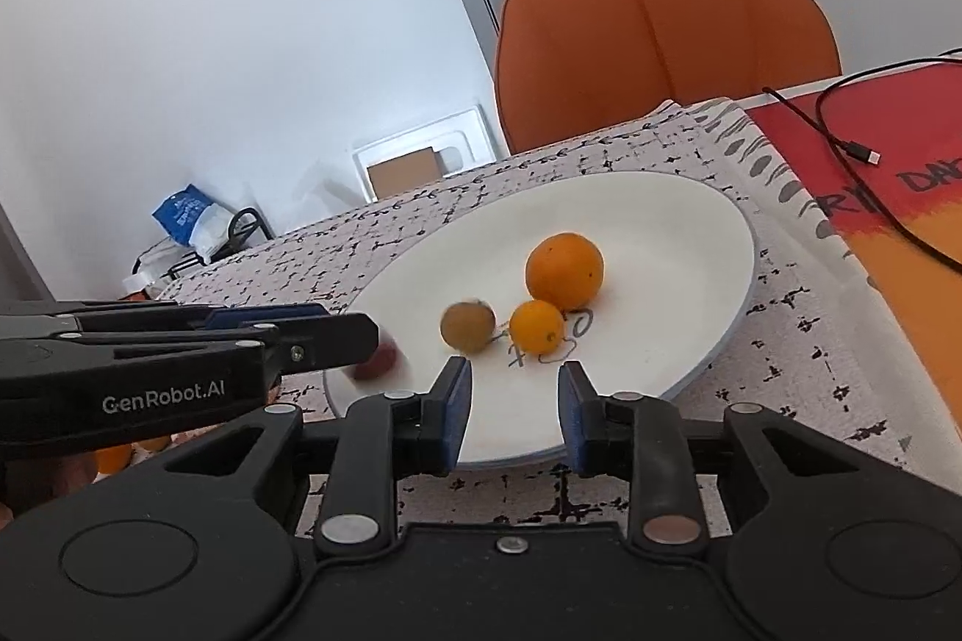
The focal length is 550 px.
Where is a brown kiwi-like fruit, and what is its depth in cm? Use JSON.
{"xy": [466, 323], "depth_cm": 25.6}
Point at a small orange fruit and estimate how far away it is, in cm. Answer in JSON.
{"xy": [564, 270], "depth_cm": 25.4}
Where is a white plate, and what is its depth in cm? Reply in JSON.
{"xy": [678, 247], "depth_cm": 25.8}
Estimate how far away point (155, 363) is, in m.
0.099
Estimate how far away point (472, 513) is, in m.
0.189
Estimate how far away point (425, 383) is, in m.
0.258
